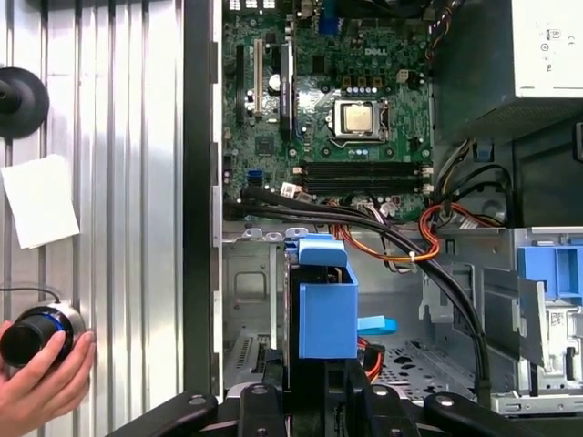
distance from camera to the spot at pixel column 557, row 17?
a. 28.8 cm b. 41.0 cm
a.
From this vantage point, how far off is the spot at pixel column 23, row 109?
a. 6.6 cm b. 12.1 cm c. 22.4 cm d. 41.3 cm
d.
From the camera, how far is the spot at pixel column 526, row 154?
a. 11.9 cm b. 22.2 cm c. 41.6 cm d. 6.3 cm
c.
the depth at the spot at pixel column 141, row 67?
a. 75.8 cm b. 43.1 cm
b.
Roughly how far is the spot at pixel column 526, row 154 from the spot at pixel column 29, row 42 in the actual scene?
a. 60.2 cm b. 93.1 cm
a.
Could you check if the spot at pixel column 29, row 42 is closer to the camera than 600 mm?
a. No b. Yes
b.
